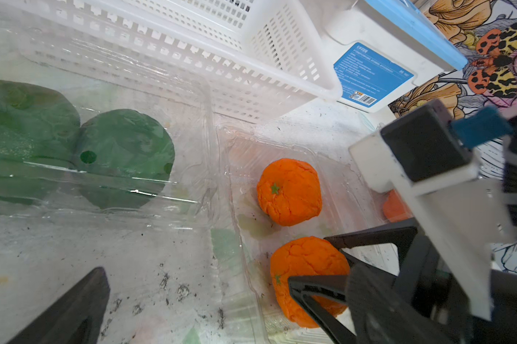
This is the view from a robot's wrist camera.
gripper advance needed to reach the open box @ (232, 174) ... 15.9 cm
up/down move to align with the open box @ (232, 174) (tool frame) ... down by 5.9 cm
